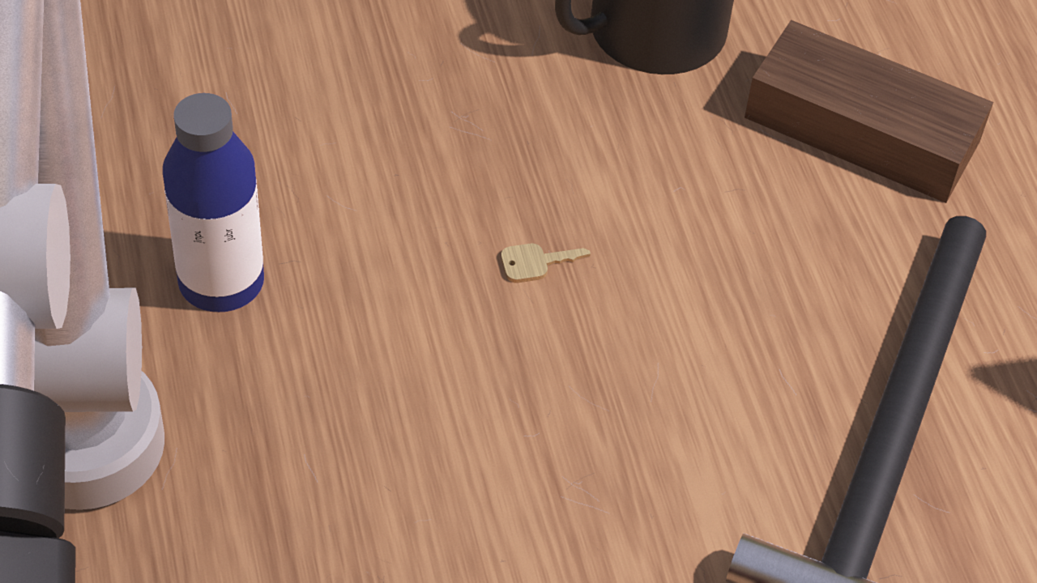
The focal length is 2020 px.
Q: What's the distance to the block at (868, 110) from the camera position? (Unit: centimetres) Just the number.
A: 122.2
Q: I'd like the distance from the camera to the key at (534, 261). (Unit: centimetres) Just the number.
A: 118.1
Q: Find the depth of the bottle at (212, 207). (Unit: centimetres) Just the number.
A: 107.8
